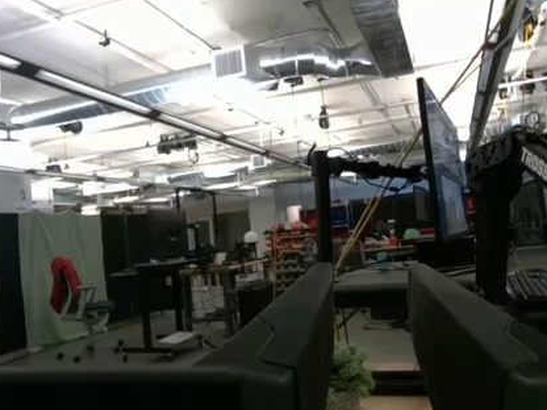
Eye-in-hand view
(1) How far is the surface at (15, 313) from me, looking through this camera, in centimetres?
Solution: 389 cm
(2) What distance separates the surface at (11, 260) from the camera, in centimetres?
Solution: 393 cm
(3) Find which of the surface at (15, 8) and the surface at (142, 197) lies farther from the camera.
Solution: the surface at (142, 197)
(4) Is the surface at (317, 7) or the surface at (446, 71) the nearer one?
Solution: the surface at (317, 7)
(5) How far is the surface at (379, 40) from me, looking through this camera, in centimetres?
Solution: 324 cm
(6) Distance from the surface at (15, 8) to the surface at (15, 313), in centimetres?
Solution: 241 cm
